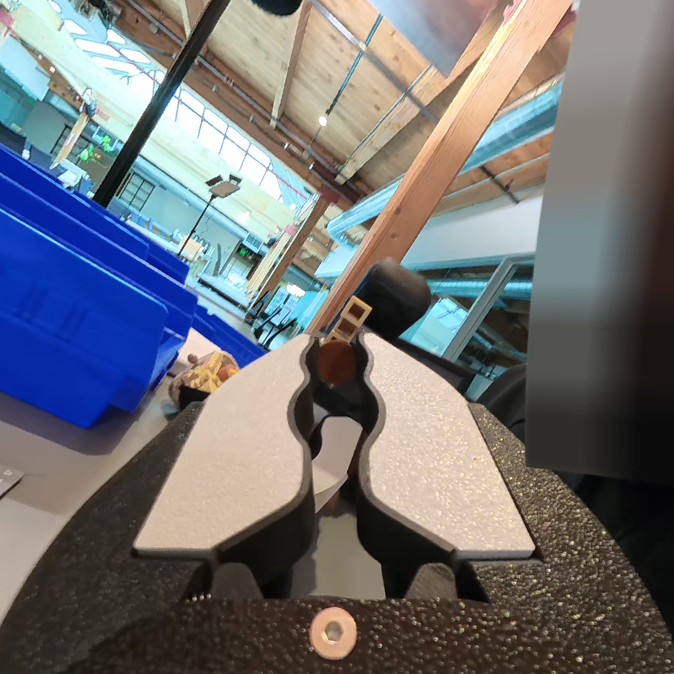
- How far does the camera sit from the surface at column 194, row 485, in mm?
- 71mm, roughly.
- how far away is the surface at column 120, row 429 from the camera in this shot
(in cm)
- The camera is 29cm from the surface at column 120, row 429.
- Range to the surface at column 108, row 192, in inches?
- I'd estimate 54in.
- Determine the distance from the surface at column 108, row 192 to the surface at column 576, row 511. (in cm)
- My estimate is 163cm.
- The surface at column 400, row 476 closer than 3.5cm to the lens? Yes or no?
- no
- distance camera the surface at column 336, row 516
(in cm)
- 37cm or so.
